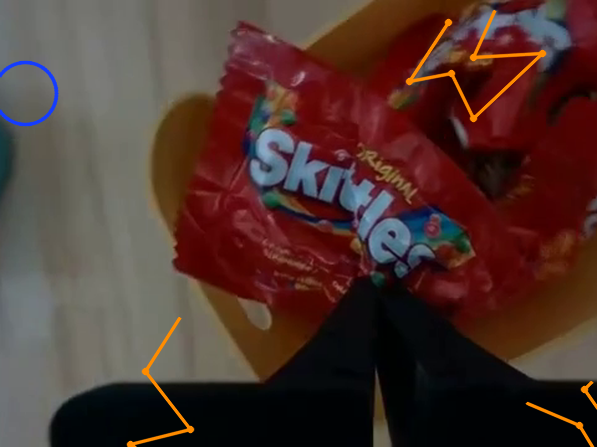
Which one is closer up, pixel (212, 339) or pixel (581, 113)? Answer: pixel (581, 113)
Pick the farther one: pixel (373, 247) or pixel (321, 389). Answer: pixel (373, 247)
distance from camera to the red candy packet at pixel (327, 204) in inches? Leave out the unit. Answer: 4.0
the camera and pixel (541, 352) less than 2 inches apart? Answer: no
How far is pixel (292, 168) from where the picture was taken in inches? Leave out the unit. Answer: 4.0
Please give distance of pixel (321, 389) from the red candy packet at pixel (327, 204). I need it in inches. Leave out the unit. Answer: 2.8
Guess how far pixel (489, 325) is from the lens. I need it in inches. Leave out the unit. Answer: 4.3
